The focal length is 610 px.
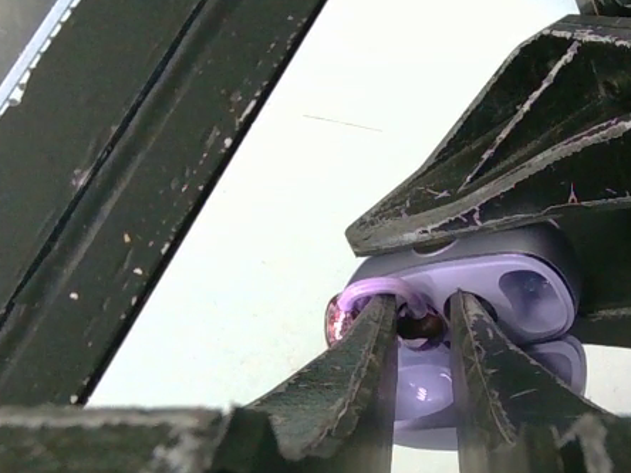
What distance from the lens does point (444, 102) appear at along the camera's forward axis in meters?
0.41

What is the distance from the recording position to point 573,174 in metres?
0.12

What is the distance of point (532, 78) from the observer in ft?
0.52

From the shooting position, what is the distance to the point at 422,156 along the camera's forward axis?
0.41m

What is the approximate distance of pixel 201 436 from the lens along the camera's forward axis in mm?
35

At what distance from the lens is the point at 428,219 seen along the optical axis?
14.8 cm

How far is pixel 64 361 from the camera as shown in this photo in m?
0.39

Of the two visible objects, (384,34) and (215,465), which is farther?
(384,34)

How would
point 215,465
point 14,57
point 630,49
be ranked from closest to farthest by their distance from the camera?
1. point 215,465
2. point 630,49
3. point 14,57

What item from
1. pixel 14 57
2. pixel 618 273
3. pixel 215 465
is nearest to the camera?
pixel 215 465

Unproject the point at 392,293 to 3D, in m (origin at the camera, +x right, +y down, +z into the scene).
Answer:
(0.019, 0.014, 0.145)

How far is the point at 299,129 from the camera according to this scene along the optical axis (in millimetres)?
404

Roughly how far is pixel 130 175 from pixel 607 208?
32.7 centimetres

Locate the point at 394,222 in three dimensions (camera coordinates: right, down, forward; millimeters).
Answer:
(21, -4, 157)

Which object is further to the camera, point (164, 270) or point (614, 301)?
point (164, 270)

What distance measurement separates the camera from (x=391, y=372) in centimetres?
11.5

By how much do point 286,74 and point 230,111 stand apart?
1.68 inches

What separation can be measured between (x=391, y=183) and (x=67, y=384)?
231 mm

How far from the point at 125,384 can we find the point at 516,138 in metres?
0.32

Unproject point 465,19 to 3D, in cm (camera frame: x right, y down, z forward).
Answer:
(10.3, -15.0, 40.8)

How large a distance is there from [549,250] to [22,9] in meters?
0.37

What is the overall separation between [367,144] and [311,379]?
12.78 inches

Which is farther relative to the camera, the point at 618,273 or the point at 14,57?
the point at 14,57
